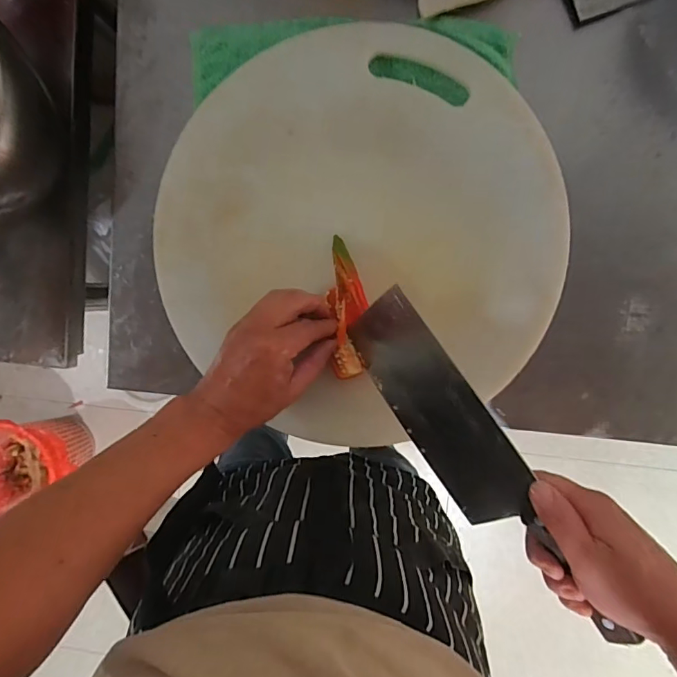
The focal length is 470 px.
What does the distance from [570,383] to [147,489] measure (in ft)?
1.229

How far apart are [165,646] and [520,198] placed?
1.406ft

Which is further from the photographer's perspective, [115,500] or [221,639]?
[115,500]

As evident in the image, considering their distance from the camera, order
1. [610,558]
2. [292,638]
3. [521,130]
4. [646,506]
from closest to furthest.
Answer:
[292,638]
[610,558]
[521,130]
[646,506]

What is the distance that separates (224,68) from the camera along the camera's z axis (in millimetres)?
442

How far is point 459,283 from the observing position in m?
0.434

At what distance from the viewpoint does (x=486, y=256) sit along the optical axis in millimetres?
426

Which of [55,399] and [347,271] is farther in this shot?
[55,399]

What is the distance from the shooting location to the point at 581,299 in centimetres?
42.9

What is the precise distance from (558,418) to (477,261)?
0.168 metres

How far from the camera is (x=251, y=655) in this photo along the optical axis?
0.882 ft

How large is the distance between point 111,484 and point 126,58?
0.398 metres

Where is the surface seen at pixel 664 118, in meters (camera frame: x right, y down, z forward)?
(0.285, -0.192, 0.410)

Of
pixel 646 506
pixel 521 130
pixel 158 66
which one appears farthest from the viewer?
pixel 646 506

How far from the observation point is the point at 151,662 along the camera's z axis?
28.1 centimetres

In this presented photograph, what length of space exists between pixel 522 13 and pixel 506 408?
35.1cm

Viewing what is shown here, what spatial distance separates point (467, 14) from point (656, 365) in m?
0.356

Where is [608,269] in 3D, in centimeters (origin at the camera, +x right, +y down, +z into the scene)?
(24.4, -6.2, 42.3)

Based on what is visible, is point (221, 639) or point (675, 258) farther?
point (675, 258)

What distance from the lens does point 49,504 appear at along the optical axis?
0.302m

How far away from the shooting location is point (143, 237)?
47.1 centimetres

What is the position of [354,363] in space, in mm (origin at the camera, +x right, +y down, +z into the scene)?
(14, 22, 424)

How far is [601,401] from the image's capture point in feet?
1.429
